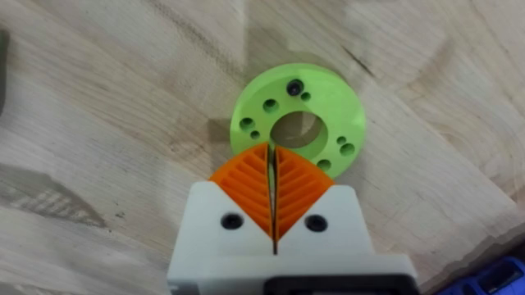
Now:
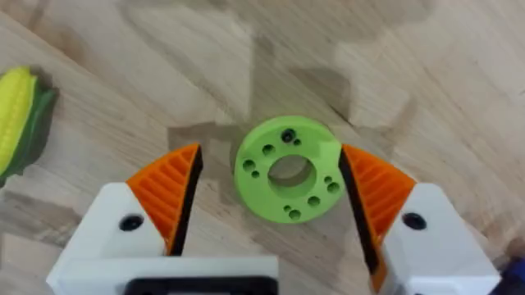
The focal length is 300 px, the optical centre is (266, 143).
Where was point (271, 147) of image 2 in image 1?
[273, 103]
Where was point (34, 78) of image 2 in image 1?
out of view
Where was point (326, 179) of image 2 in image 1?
[338, 139]
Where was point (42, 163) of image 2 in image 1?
[3, 123]
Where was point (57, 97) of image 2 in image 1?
[7, 42]
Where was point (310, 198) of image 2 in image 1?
[320, 162]
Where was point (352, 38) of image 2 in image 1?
out of view
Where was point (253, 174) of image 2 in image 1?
[253, 134]
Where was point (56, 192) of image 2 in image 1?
[26, 157]
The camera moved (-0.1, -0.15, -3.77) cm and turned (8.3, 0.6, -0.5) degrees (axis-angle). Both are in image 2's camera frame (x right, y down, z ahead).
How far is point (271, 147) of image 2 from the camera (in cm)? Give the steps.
In image 1: (273, 103)
Lens distortion: small
Corrected for the turn = (273, 103) rotated by (-8.3, -0.6, 0.5) degrees = (270, 147)
Parallax in x = 270 - 271 = -1 px, too small to triangulate
Depth: about 22.7 cm
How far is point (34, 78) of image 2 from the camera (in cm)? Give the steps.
In image 1: out of view, so can't triangulate
Depth: about 20.3 cm
